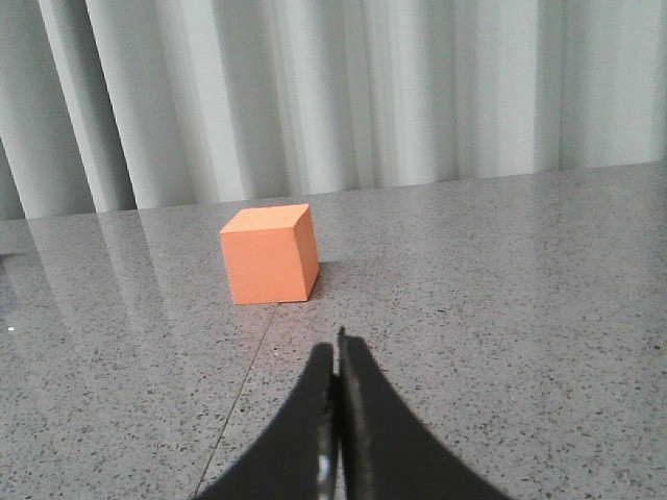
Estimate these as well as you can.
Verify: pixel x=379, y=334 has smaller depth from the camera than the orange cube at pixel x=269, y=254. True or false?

true

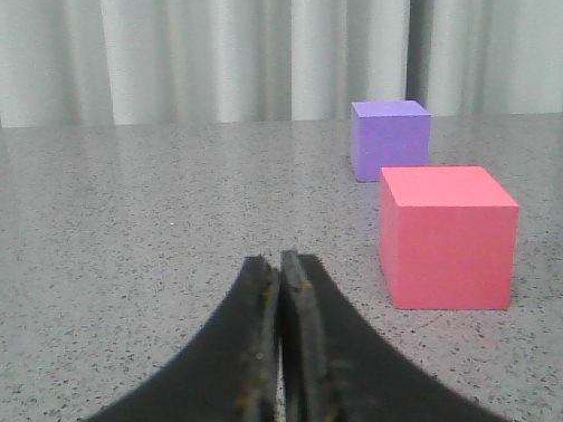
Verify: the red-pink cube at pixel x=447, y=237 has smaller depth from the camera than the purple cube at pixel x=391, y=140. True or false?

true

